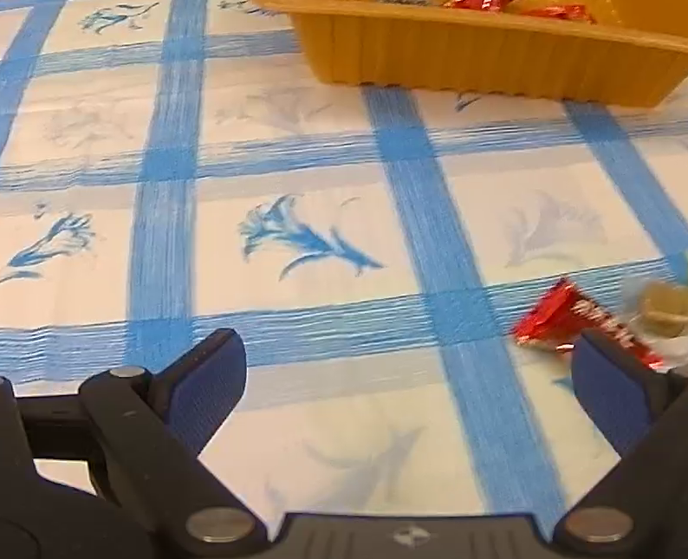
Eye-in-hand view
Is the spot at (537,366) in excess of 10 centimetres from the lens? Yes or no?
yes
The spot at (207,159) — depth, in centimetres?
32.1
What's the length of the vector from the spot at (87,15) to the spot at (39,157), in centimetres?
16.1
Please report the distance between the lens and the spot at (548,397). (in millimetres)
233
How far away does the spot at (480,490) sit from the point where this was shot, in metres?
0.210
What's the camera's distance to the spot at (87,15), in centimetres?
41.9
